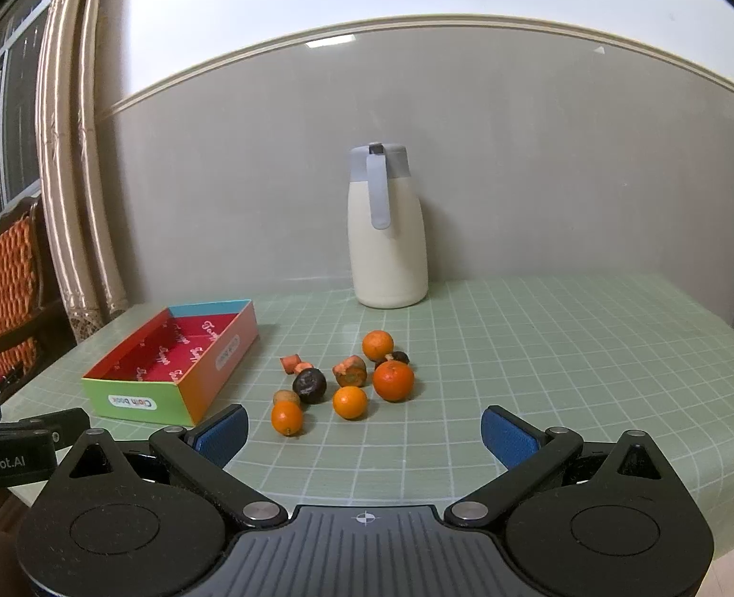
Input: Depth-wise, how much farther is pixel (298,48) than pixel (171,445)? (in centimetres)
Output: 51.5 cm
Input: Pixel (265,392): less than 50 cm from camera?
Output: yes
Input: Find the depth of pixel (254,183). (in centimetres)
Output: 69.7 cm
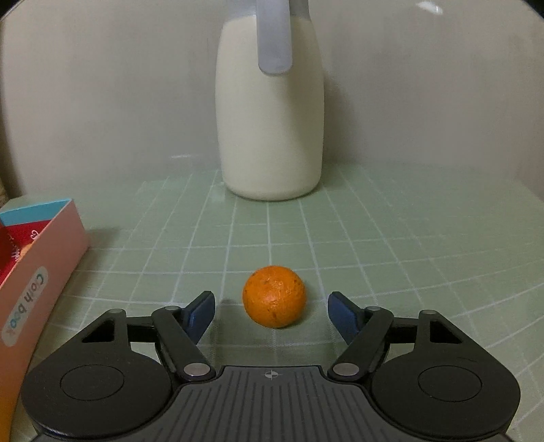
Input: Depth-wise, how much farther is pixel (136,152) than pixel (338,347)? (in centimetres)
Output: 25.6 cm
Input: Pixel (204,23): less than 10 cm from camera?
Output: no
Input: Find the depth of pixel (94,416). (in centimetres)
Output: 3.2 cm
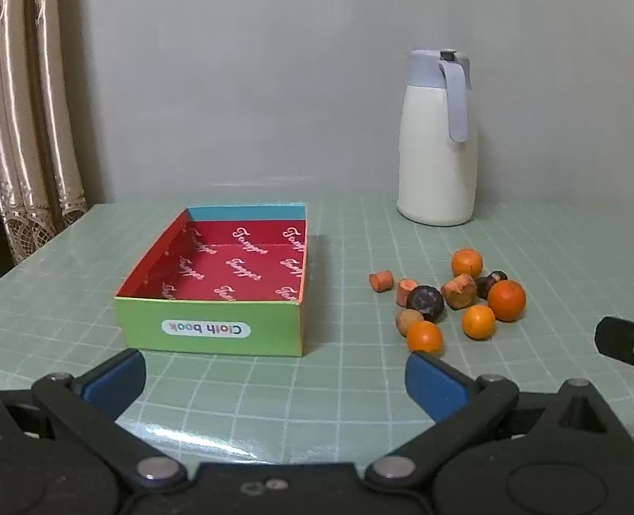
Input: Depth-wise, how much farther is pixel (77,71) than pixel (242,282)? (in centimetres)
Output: 21.4 cm
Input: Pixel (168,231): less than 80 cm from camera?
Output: yes
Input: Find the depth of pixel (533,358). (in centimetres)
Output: 32.2 cm
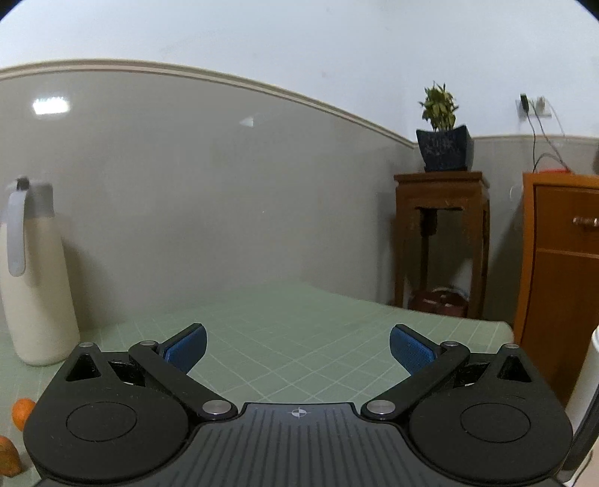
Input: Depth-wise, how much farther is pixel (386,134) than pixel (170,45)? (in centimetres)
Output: 55.4 cm
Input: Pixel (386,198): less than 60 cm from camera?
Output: no
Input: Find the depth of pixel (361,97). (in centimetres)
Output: 93.6 cm
